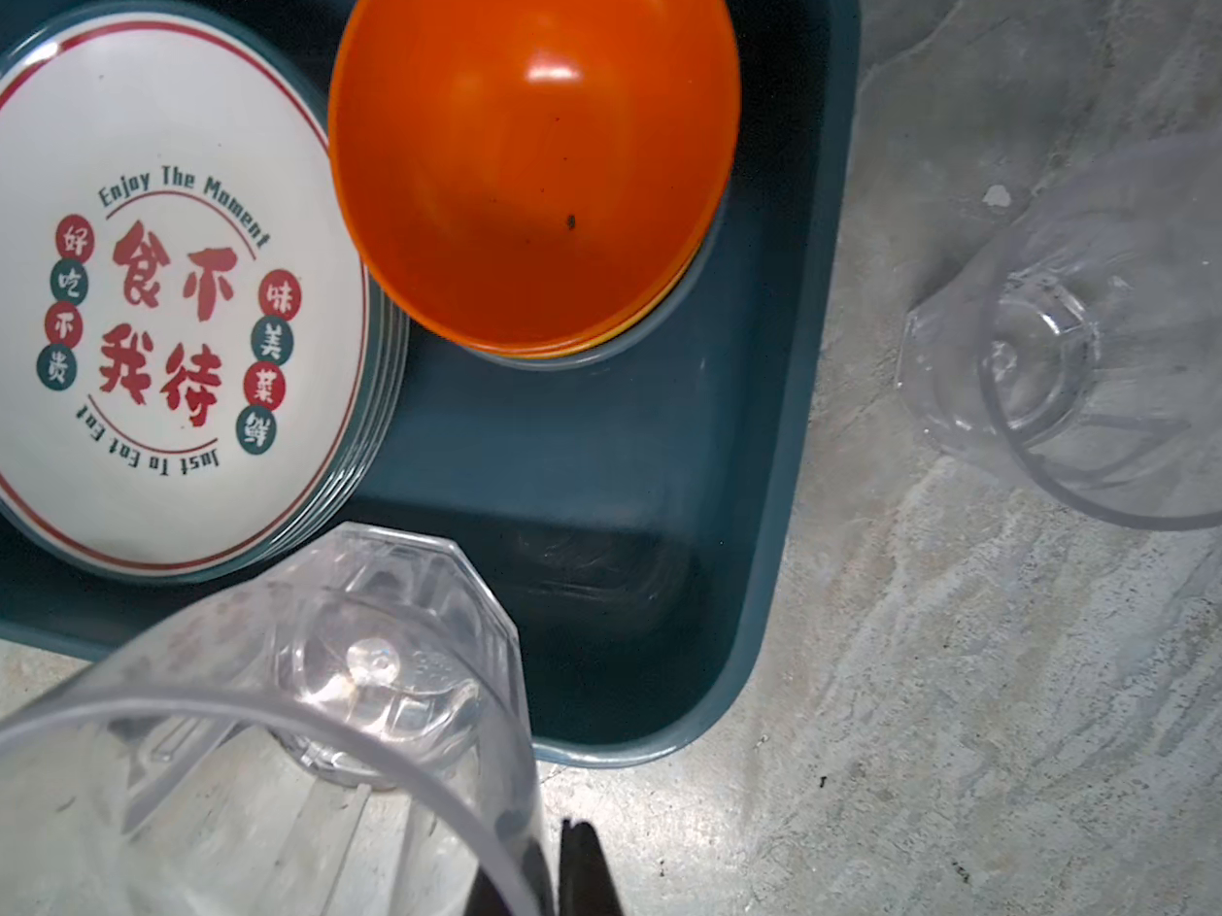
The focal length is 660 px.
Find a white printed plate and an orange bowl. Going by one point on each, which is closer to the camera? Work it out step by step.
White printed plate: pixel (147, 299), depth ≈ 26.1 cm
Orange bowl: pixel (535, 81), depth ≈ 19.5 cm
Compare the depths: 19.5 < 26.1
Closer: orange bowl
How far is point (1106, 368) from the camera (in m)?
0.229
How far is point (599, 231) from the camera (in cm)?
21.4
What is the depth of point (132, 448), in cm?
26.9
